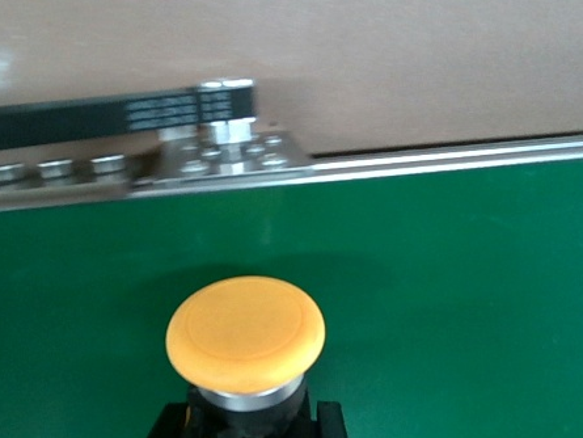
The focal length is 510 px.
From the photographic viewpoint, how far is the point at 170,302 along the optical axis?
15.9 centimetres

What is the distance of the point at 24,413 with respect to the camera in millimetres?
165

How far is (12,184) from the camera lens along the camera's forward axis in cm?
14.7

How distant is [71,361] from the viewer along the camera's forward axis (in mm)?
161

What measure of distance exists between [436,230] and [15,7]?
0.170 meters

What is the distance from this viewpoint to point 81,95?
0.200 metres

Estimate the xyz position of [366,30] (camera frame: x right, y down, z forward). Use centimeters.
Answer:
(3.0, -7.6, 20.9)

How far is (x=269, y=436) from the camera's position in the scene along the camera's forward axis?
0.130 meters

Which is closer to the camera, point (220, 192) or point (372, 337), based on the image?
point (220, 192)

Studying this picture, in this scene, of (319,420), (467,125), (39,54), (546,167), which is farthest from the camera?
(467,125)

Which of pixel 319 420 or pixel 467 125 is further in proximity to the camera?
pixel 467 125

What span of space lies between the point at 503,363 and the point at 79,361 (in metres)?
0.150

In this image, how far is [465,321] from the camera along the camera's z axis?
0.178 metres

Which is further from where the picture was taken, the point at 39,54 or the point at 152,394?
the point at 39,54

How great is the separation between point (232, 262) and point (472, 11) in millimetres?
148

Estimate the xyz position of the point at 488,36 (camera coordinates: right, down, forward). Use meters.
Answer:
(0.083, -0.077, 0.218)

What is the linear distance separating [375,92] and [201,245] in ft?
0.358

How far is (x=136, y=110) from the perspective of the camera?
162 millimetres

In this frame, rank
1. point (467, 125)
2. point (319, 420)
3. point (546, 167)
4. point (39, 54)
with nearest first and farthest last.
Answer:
point (319, 420), point (546, 167), point (39, 54), point (467, 125)

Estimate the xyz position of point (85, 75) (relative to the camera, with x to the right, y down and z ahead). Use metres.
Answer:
(-0.080, -0.056, 0.198)

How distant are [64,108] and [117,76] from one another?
0.053m

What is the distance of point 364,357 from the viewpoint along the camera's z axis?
0.176m

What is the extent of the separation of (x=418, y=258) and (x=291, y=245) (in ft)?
0.140
